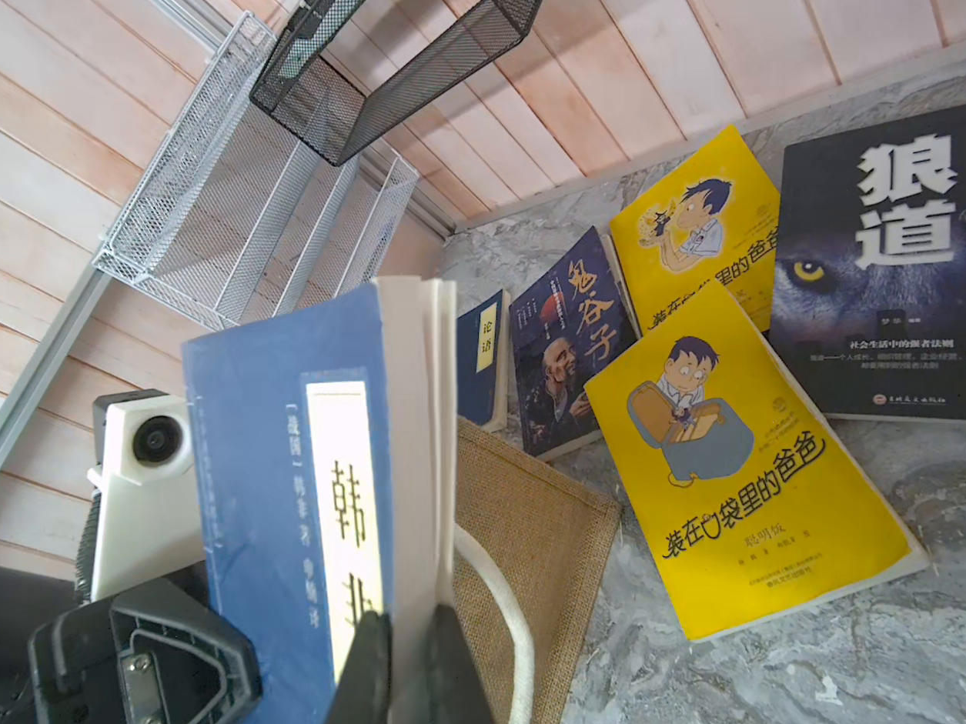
Query: Listing the yellow cartoon book near (771, 528) and the dark book near (483, 345) by position from left to right, someone accidentally reversed the order. Which ended up last, the dark book near (483, 345) or the yellow cartoon book near (771, 528)?
Result: the dark book
Query: If they were matching objects, which would take up more pixels in this wrist-camera shot, the yellow cartoon book near (771, 528) or the dark book near (483, 345)?
Result: the yellow cartoon book
Query: For an arm entering from the left edge of the camera's view, which of the dark book near (483, 345) or the yellow cartoon book near (771, 528) is first in line?
Result: the dark book
